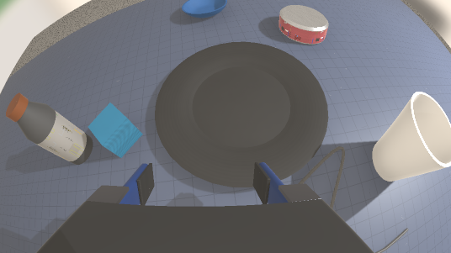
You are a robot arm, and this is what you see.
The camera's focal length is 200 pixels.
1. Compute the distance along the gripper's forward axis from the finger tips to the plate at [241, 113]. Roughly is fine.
0.09 m
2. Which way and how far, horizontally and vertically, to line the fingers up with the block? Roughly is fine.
Left 0.10 m, up 0.02 m
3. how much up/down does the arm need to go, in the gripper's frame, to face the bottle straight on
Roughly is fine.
Up 0.03 m
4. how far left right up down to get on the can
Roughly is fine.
Right 0.15 m, up 0.18 m
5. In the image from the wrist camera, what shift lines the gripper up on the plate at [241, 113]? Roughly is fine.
Right 0.04 m, up 0.04 m
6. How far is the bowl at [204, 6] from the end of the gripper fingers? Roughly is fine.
0.37 m
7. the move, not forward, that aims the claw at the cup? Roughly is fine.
Right 0.18 m, up 0.03 m
